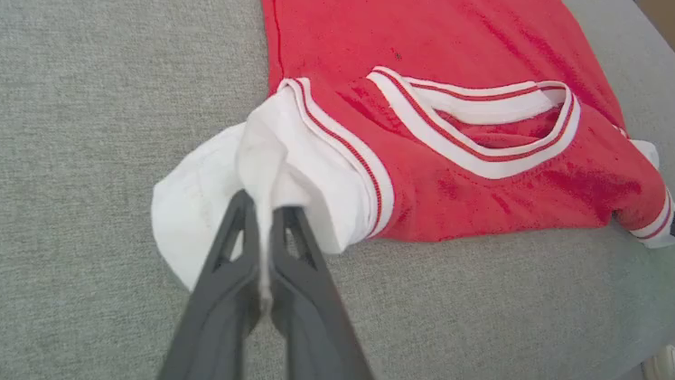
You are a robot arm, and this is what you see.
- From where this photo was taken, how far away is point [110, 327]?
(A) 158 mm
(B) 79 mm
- A
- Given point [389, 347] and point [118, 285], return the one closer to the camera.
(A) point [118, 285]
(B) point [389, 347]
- A
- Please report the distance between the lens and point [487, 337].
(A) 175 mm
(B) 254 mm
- B
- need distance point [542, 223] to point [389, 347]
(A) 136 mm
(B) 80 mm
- A
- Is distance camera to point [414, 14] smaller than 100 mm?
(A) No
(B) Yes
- A
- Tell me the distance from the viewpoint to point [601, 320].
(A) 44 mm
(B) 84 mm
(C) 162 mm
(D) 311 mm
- D
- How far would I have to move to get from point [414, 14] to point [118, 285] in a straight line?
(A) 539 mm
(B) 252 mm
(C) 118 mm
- B
